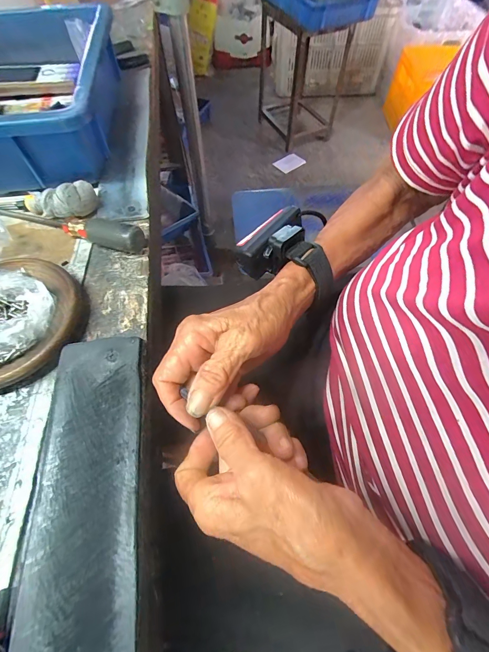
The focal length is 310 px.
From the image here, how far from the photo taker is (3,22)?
1.297 ft

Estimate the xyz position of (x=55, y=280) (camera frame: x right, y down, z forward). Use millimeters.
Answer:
(-159, -38, 258)

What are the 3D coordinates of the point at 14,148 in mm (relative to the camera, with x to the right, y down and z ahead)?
(-208, -160, 278)

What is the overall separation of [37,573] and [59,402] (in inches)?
3.59

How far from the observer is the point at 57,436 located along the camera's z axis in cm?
19.4

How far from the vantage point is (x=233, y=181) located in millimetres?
1359

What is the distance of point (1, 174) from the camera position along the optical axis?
0.305m

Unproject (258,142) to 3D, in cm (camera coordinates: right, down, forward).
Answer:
(6.7, -88.2, 148.2)

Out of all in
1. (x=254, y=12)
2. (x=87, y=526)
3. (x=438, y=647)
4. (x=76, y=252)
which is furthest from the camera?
(x=254, y=12)

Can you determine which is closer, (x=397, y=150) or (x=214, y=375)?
(x=214, y=375)

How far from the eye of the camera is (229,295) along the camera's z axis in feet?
1.257

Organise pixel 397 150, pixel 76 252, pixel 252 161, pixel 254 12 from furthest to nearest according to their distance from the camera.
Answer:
1. pixel 254 12
2. pixel 252 161
3. pixel 76 252
4. pixel 397 150

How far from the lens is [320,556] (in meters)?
0.128

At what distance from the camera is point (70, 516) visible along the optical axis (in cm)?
17.3

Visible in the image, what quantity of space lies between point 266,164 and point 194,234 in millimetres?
625

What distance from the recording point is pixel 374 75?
5.199 feet

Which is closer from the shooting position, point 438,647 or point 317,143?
point 438,647

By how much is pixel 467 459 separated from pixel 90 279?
301 mm

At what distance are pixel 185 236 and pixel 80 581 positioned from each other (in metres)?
0.991

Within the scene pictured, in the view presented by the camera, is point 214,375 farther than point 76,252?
No

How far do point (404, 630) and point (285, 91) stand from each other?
1981mm

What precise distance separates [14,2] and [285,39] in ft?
4.962

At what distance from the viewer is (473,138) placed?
19.2 centimetres
